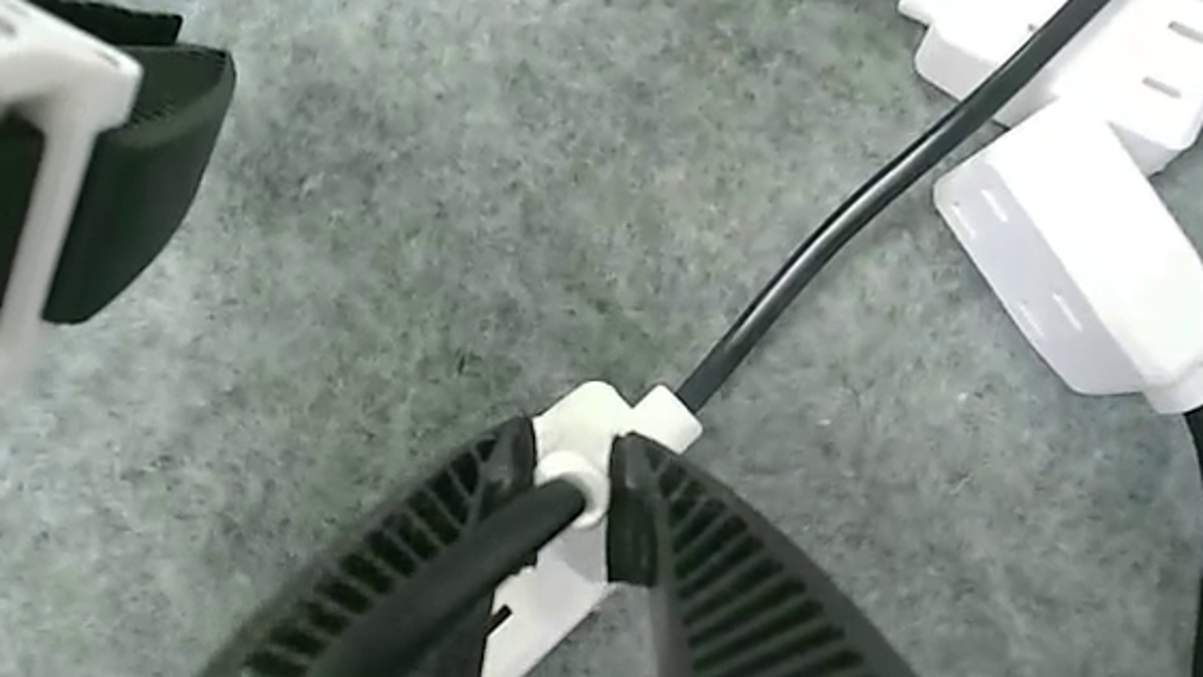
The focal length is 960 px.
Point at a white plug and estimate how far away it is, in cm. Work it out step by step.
Location: (1054, 211)
Edge pixels: (1001, 136), (1189, 410)
Apparent size = sqrt((1189 - 1001)^2 + (410 - 136)^2) = 332 px
Real size ≈ 5.7 cm
Depth = focal length * real size / apparent size = 960 * 5.7 / 332 = 16.5 cm
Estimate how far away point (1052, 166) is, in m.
0.160
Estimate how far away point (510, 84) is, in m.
0.190
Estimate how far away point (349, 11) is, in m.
0.193
